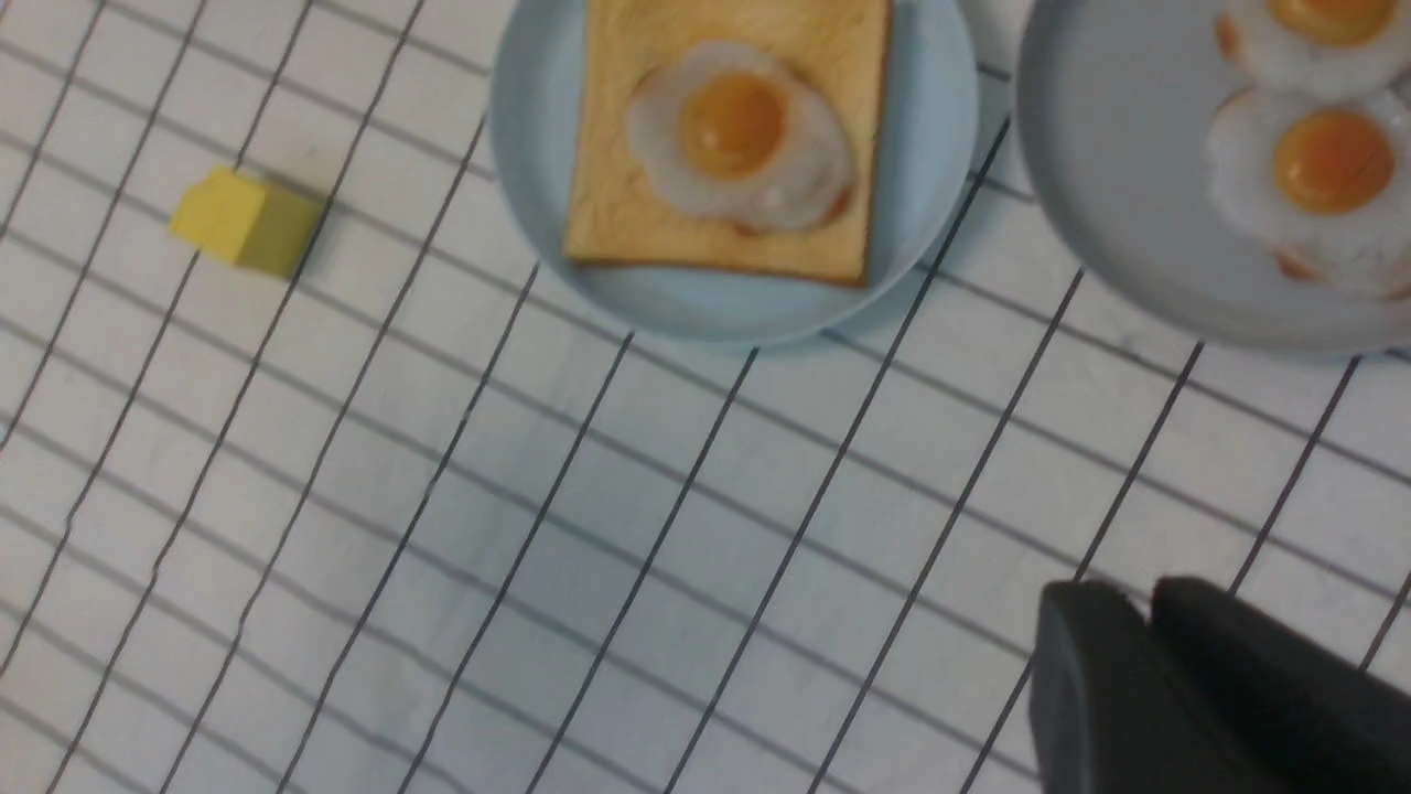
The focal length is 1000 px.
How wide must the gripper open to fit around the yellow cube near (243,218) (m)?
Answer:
Roughly 0.034 meters
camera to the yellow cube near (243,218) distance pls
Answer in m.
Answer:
Roughly 0.392 meters
